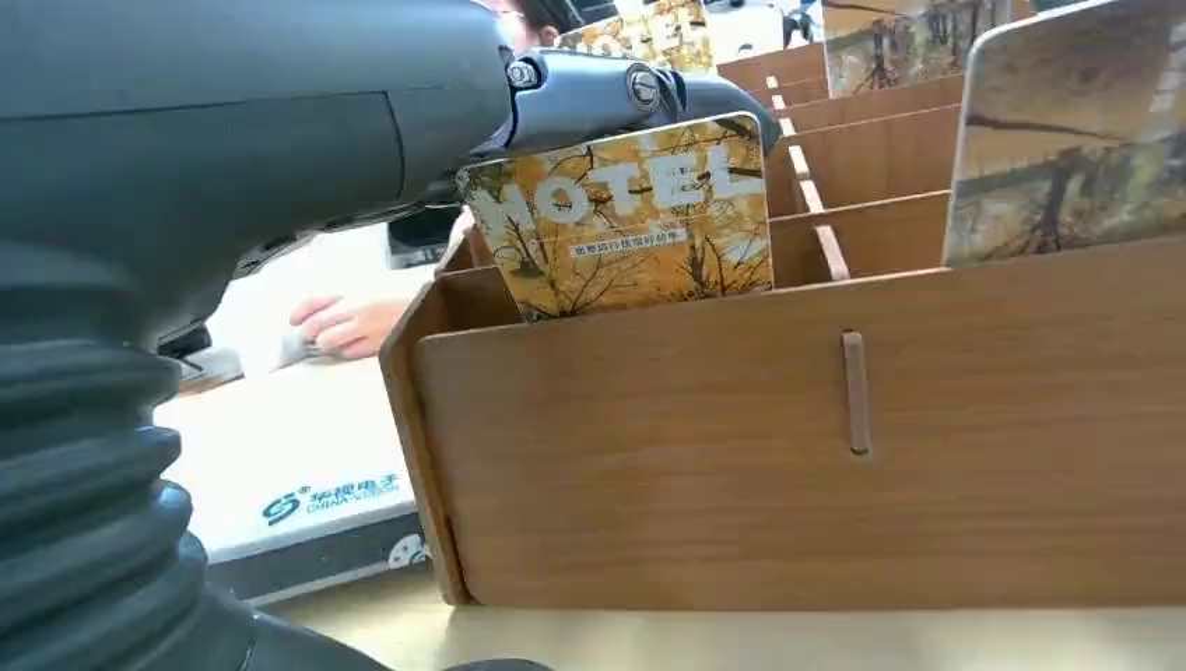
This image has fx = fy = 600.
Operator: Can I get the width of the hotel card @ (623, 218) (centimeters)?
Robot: The estimated width of the hotel card @ (623, 218) is 4 cm.
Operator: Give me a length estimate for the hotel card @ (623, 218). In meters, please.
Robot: From one end to the other, the hotel card @ (623, 218) is roughly 0.06 m.
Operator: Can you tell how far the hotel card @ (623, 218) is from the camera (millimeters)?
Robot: The z-distance from the camera to the hotel card @ (623, 218) is 116 mm.
